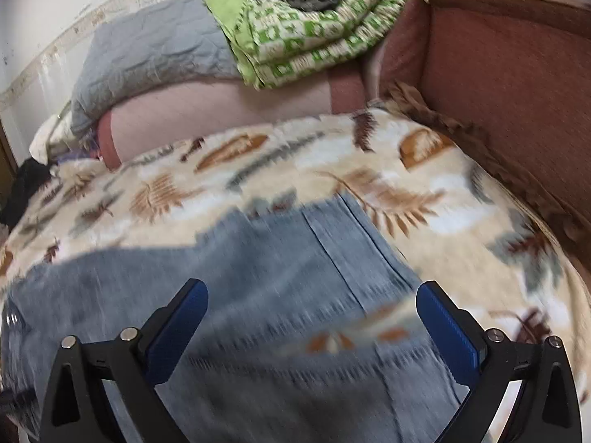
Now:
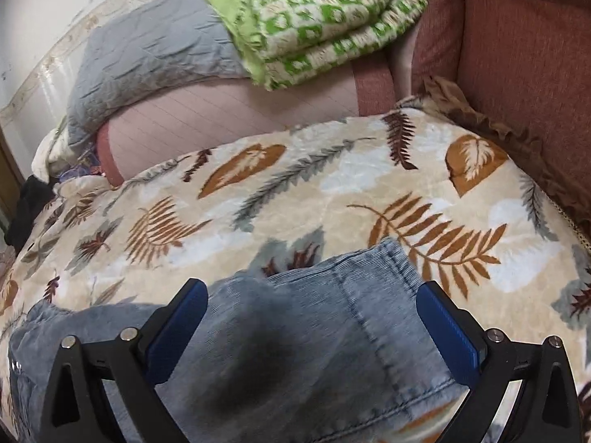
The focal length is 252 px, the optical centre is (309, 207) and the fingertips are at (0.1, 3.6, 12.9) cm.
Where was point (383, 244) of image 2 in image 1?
[340, 196]
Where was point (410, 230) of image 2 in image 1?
[363, 190]
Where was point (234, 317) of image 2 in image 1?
[224, 240]
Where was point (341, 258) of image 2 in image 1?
[308, 204]
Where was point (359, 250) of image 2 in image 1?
[322, 201]
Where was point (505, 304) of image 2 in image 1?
[442, 243]
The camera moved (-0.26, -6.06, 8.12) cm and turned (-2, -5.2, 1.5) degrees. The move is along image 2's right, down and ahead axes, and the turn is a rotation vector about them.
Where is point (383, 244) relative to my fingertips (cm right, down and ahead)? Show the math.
Same point in image 1: (340, 196)
Lens distortion: small
With the camera's turn undone = (340, 196) rotated by (2, 5.2, -1.5) degrees = (363, 186)
Shift in y = 186 - 244 = -58 px
Pixels from centre = 186 - 207 = -21 px
Depth = (focal length * move down - pixels from centre * move ahead) / shift = (252 * (-6.06) - (-21) * 8.12) / (-58) = (-1527.12 - (-170.52)) / (-58) = -1356.6 / (-58) = 23.4 cm
Right of the camera ~ 7.1 cm
Down from the camera ~ 3.5 cm
From the fingertips = (right, down, depth) - fingertips = (7.1, 3.5, 23.4) - (0.1, 3.6, 12.9) = (7.0, -0.1, 10.5) cm
Between the fingers? no
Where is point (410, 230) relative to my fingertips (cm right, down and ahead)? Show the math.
Same point in image 1: (363, 190)
Lens distortion: small
With the camera's turn undone = (363, 190) rotated by (2, 5.2, -1.5) degrees = (387, 179)
Shift in y = 179 - 230 = -51 px
Pixels from centre = 179 - 207 = -28 px
Depth = (focal length * move down - pixels from centre * move ahead) / shift = (252 * (-6.06) - (-28) * 8.12) / (-51) = (-1527.12 - (-227.36)) / (-51) = -1299.76 / (-51) = 25.5 cm
Right of the camera ~ 10.8 cm
Down from the camera ~ 2.4 cm
From the fingertips = (right, down, depth) - fingertips = (10.8, 2.4, 25.5) - (0.1, 3.6, 12.9) = (10.7, -1.2, 12.6) cm
Between the fingers? no
